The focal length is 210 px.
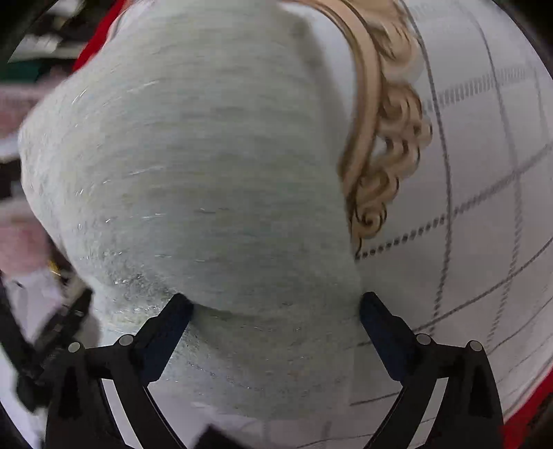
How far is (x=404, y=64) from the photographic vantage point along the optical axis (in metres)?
0.063

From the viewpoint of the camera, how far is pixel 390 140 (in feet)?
0.253

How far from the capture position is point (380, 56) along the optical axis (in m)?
0.066

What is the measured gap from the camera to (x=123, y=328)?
0.347 feet

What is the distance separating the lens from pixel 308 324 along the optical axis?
0.106 m

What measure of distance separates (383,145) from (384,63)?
40 mm

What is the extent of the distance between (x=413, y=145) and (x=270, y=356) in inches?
4.99

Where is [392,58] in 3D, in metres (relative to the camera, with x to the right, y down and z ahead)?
(0.048, -0.075, 0.064)

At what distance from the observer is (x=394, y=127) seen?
75 millimetres

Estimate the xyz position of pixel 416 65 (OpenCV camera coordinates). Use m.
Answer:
(0.058, -0.071, 0.060)

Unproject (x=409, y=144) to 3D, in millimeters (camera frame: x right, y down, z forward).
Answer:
(52, -35, 74)

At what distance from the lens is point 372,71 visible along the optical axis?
0.230ft

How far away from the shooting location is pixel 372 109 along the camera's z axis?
0.250 feet

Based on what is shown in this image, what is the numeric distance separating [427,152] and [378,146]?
0.070ft

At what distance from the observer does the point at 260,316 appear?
10.5 cm
